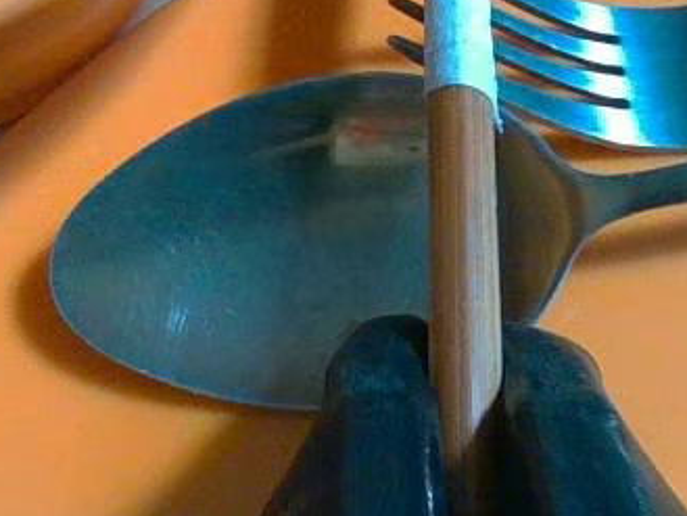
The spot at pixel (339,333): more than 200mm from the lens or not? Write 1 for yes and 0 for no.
0
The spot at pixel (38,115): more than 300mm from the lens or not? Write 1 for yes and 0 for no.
0
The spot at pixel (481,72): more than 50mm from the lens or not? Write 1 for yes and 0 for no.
1
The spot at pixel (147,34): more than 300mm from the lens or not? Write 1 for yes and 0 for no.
0
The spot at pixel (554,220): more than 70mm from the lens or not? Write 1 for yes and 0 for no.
1
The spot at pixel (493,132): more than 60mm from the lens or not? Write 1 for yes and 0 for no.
1
